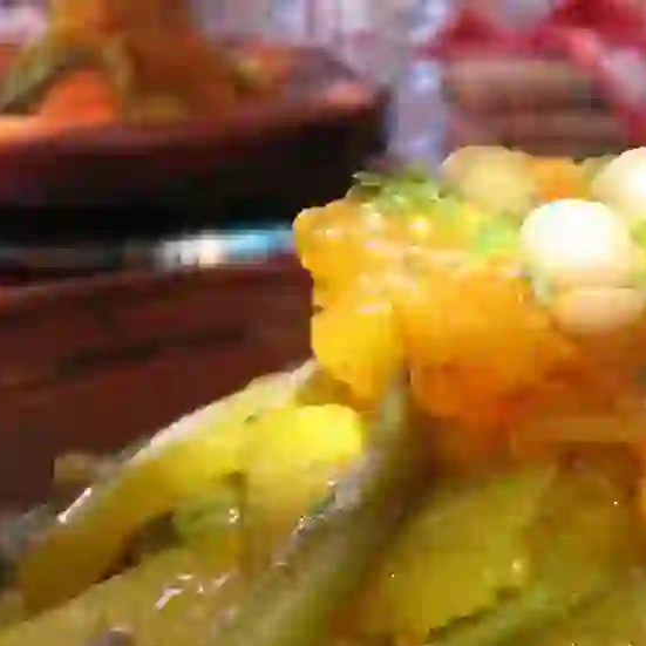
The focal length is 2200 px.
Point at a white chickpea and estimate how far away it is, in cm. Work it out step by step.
Pixel: (578, 245)
Edges: (522, 229), (639, 260)
Apparent size = √((639 − 522)² + (260 − 229)²) = 121 px
Physical size ≈ 1.2 cm
Depth = focal length × physical size ÷ apparent size = 2200 × 1.2 ÷ 121 = 21.8 cm
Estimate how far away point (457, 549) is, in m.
0.204
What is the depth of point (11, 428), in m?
0.256
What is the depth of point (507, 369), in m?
0.206
